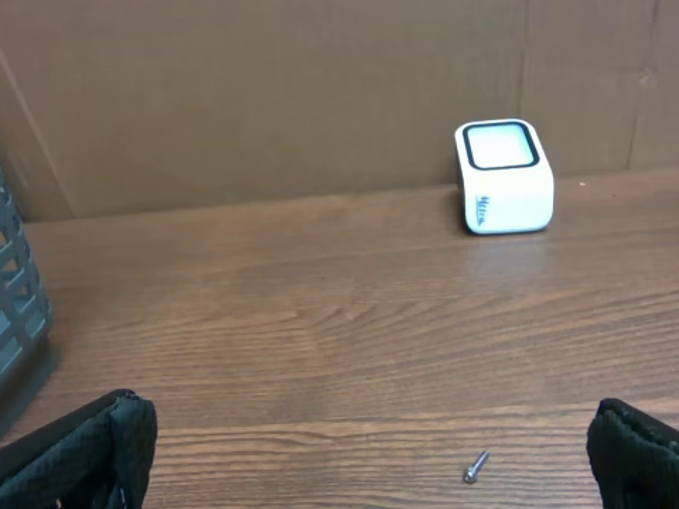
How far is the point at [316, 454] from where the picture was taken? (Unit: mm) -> 281 mm
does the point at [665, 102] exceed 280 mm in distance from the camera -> Yes
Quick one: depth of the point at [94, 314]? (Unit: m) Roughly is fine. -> 0.45 m
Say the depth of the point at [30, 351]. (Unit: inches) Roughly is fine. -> 14 in
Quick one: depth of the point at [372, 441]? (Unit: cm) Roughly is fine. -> 28 cm
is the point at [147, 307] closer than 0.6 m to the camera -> Yes
